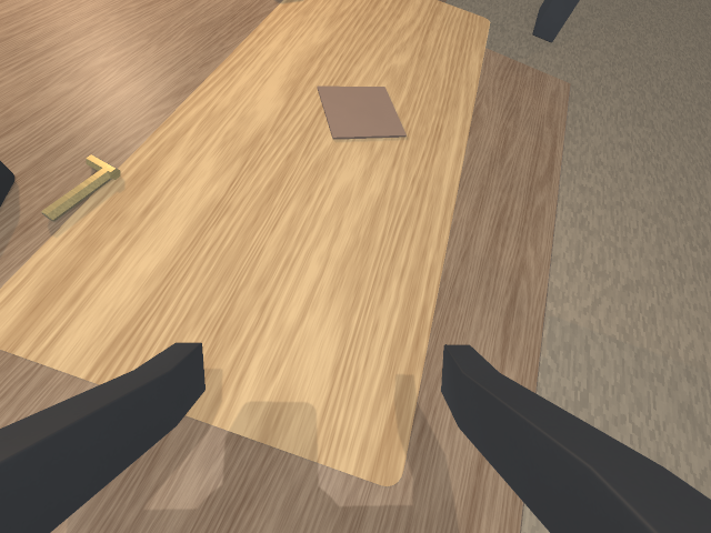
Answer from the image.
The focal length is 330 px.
less depth (the spot at pixel (393, 445) vs the hex key at (82, 188)): The spot at pixel (393, 445)
range the hex key at (82, 188) to the spot at pixel (20, 211): 3.6 cm
nearer to lens (the spot at pixel (577, 61) / the spot at pixel (462, 143)): The spot at pixel (462, 143)
the tile at (360, 112) camera depth: 29.7 cm
distance camera to the spot at pixel (20, 211): 20.0 cm
the spot at pixel (171, 261) distance from lens: 20.2 cm
the tile at (360, 112) / the spot at pixel (393, 445) distance: 26.2 cm
